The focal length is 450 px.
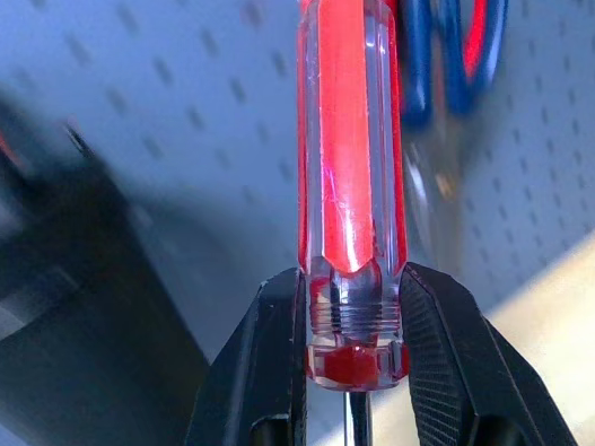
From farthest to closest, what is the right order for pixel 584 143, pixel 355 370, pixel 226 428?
pixel 584 143 > pixel 355 370 > pixel 226 428

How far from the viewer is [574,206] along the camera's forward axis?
0.344m

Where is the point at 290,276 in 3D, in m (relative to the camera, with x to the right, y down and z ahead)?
(-0.001, 0.012, 0.097)

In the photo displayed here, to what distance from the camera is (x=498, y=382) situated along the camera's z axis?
0.203ft

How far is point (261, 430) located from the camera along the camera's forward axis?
59 millimetres

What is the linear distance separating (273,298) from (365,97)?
5.0cm

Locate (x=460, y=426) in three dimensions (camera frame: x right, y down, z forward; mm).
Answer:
(23, 29, 61)

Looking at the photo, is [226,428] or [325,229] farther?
[325,229]

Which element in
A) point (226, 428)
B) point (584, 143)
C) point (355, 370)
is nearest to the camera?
point (226, 428)

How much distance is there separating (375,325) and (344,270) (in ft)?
0.045

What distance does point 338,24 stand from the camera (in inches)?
4.13

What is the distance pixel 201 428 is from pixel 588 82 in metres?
0.352

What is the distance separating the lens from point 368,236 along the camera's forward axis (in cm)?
9.7

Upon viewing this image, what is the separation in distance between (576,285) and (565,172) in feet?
0.295

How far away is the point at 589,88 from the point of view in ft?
1.010

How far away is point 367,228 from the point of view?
0.319ft

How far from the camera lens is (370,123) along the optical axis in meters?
0.101

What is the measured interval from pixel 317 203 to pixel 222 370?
0.046m

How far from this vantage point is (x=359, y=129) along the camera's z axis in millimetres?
100

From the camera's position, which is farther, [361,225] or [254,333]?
[361,225]

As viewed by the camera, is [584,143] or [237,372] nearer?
[237,372]

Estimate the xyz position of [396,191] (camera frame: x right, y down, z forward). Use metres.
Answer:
(0.023, -0.007, 0.101)
